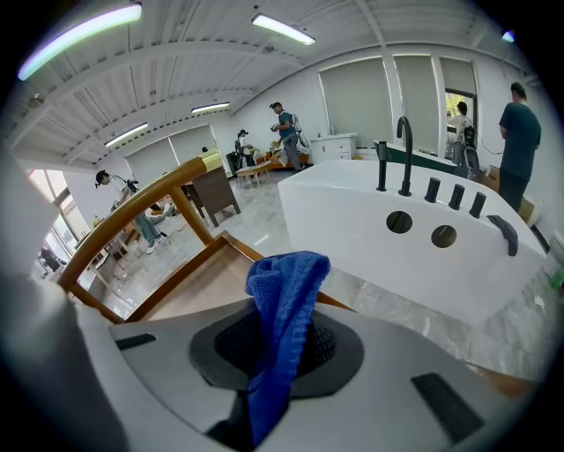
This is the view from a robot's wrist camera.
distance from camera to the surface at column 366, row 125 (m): 2.21
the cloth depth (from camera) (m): 0.07
